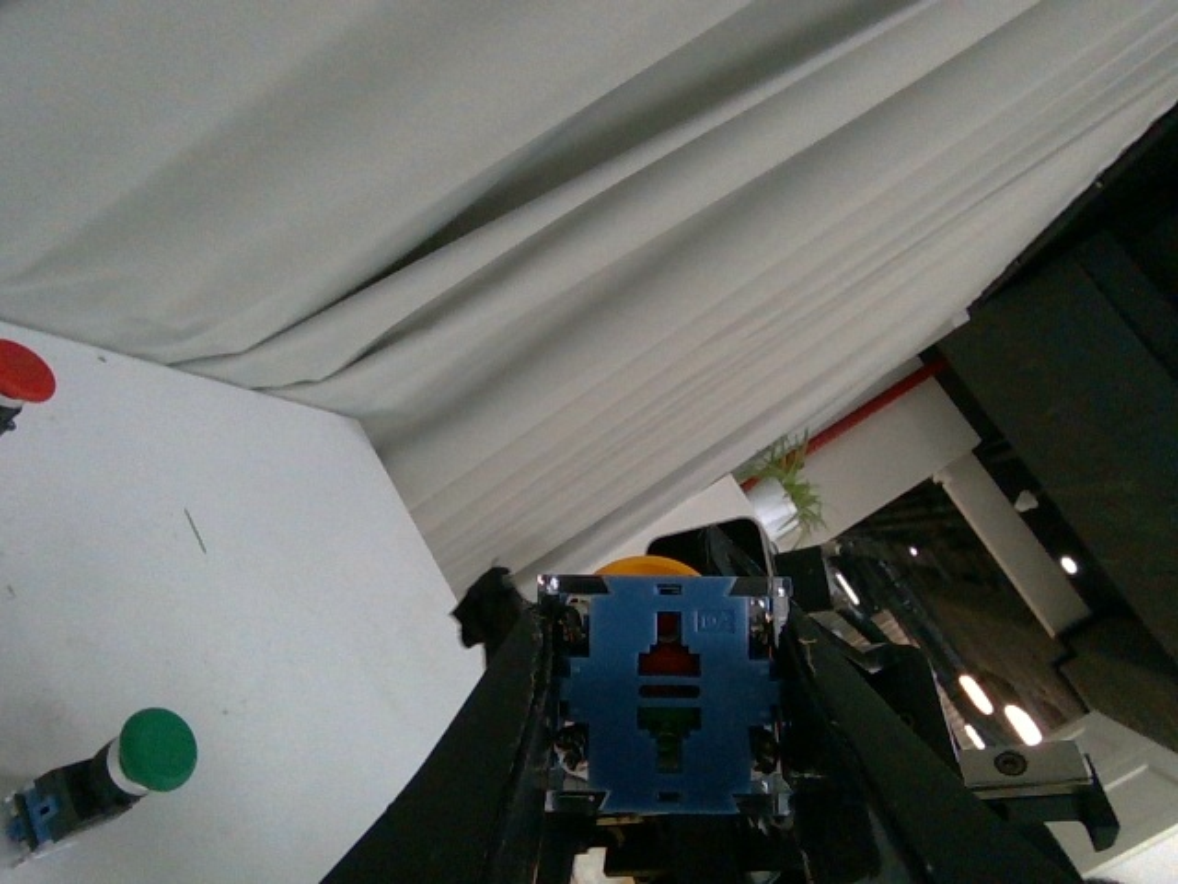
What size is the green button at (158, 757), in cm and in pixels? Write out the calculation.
Physical size ≈ 3.5 cm
Endpoints: (158, 709), (158, 790)
Size in the image = 790 − 709 = 81 px
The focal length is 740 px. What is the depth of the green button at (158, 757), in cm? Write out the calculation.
Distance from the camera = focal length × physical size ÷ size in the image = 740 × 3.5 ÷ 81 = 32.0 cm
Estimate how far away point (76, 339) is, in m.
0.536
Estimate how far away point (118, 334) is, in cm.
54.7
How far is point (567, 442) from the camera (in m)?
1.203
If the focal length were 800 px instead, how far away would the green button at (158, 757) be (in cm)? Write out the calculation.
Distance from the camera = focal length × physical size ÷ size in the image = 800 × 3.5 ÷ 81 = 34.6 cm
